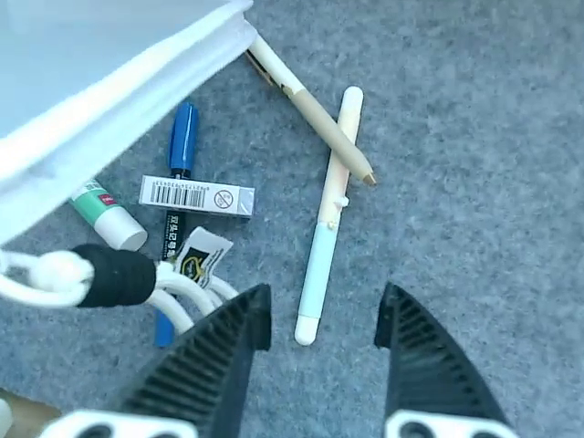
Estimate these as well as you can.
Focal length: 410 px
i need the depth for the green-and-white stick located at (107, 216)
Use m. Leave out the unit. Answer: 0.236
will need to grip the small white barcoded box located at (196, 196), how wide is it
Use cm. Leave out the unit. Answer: 1.6
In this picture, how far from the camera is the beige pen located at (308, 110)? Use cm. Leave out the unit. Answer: 22.4
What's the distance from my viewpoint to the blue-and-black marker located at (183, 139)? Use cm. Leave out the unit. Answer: 24.1
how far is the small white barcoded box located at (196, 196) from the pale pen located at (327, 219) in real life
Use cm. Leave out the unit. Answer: 7.1
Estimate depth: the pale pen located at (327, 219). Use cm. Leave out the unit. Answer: 22.4
